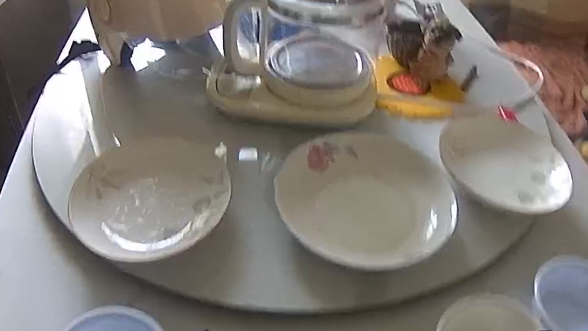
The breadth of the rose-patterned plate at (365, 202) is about 20.9 cm.
